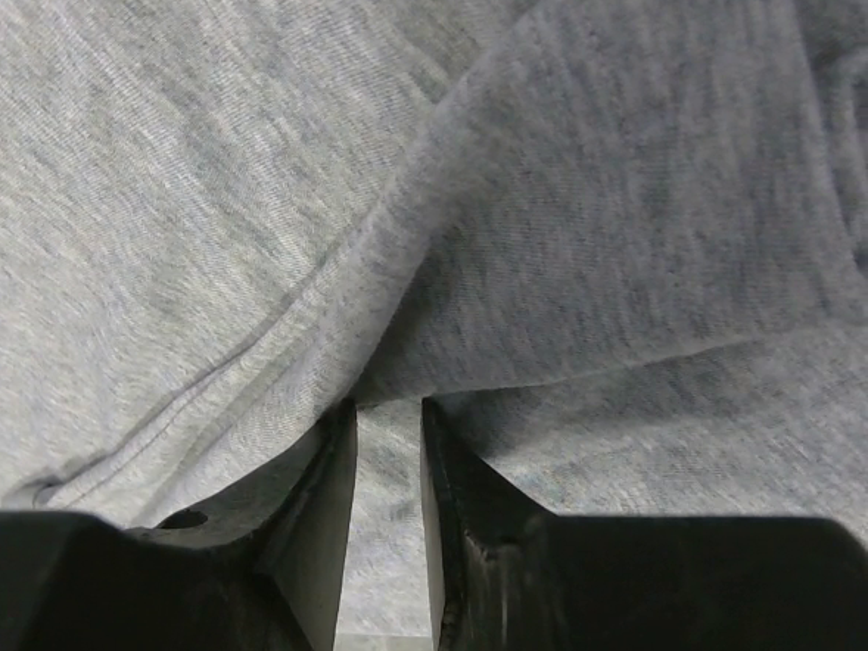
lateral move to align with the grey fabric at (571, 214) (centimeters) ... 3.2 to the right
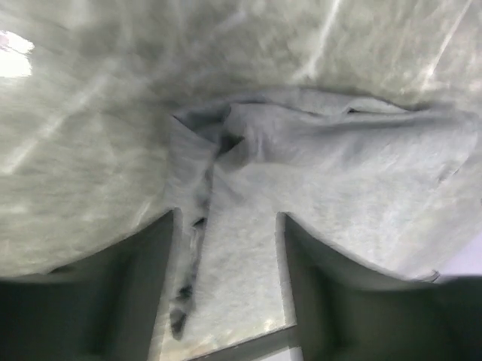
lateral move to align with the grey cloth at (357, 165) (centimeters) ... 8.3 to the right
